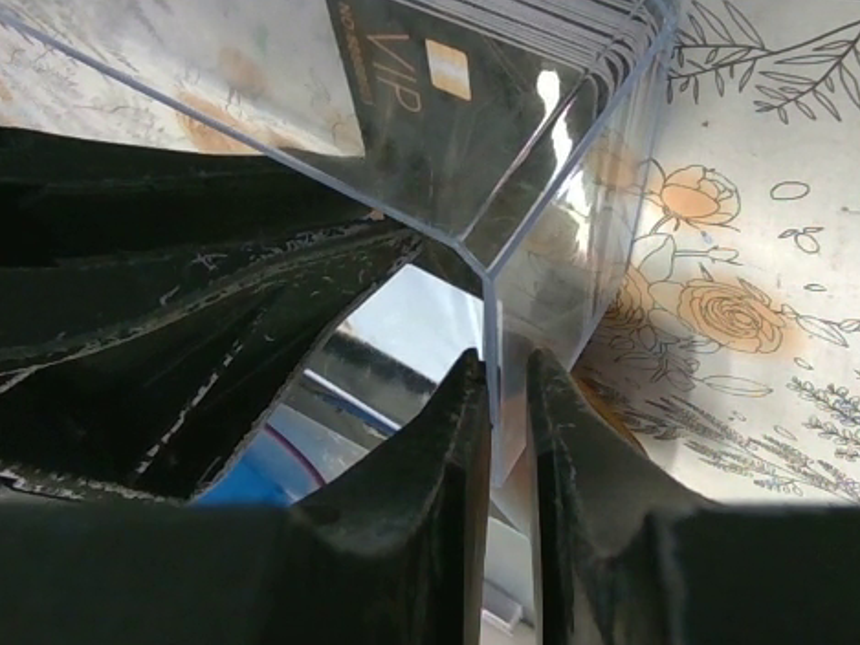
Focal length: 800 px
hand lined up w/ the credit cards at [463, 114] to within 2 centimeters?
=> No
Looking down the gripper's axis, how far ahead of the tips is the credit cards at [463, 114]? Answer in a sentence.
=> The gripper's remaining advance to be level with the credit cards at [463, 114] is 3 centimeters.
